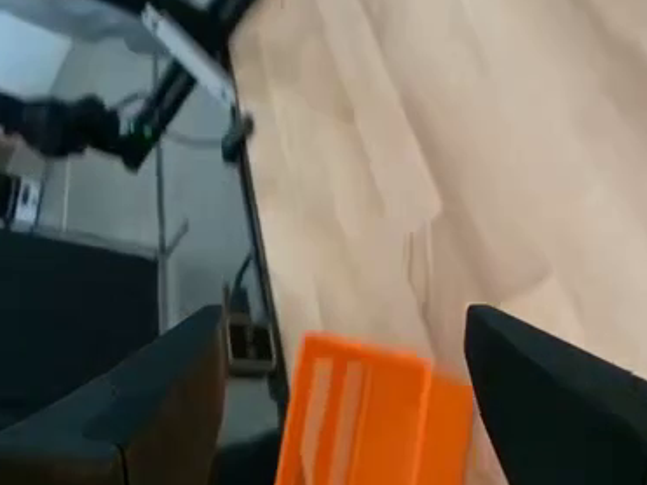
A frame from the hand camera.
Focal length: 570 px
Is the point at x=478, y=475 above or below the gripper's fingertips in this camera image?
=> below
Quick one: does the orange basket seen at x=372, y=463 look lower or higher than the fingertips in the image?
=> lower
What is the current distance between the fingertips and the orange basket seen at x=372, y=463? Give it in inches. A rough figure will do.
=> 12
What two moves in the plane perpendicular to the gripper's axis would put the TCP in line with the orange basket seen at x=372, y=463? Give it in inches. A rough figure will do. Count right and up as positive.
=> (1, -9)
